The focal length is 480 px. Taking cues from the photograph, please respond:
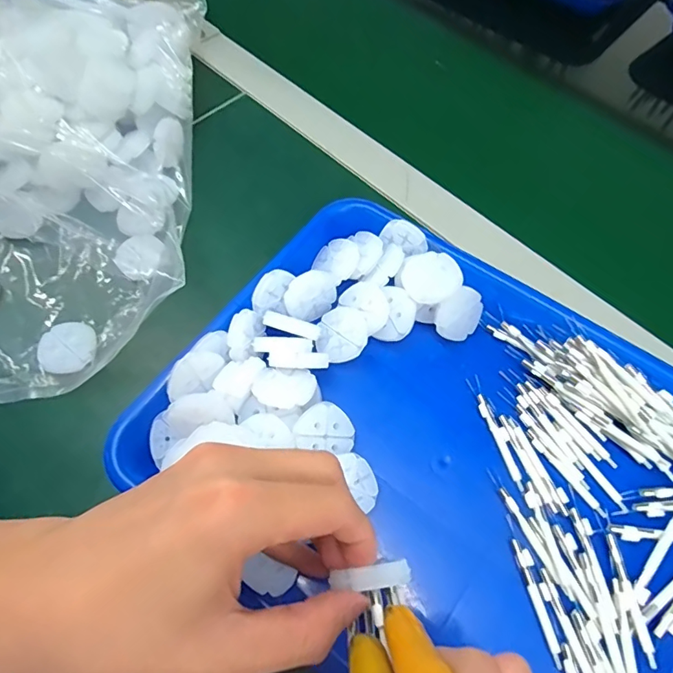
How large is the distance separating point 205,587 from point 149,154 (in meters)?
0.334

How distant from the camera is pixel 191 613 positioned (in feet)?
0.521

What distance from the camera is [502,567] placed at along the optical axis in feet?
0.844

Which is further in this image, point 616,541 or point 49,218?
point 49,218

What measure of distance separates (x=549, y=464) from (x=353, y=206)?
21.0 centimetres

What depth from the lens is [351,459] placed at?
26.9cm

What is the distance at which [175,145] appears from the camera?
0.387m

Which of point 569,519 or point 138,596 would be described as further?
point 569,519

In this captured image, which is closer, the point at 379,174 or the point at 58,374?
the point at 58,374

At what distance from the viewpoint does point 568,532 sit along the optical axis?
26.3 centimetres

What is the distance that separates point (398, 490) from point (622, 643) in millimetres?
130

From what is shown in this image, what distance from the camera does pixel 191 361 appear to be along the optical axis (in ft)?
0.887

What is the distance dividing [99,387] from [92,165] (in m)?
0.180

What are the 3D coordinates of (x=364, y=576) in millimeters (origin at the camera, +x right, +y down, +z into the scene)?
(12, 101, 201)

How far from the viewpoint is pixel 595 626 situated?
0.796 ft

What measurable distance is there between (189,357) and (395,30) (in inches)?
22.99

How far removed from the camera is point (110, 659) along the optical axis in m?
0.159

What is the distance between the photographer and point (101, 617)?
158mm

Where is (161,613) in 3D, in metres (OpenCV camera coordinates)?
(-0.057, 0.091, 0.157)

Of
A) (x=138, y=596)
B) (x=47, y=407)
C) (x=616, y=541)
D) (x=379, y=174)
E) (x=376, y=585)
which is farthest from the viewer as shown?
(x=379, y=174)

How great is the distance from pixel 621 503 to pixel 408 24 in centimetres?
63.4

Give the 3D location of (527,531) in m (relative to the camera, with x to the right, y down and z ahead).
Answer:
(0.105, 0.107, 0.262)

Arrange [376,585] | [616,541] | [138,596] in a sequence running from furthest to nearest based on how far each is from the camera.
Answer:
[616,541] > [376,585] > [138,596]
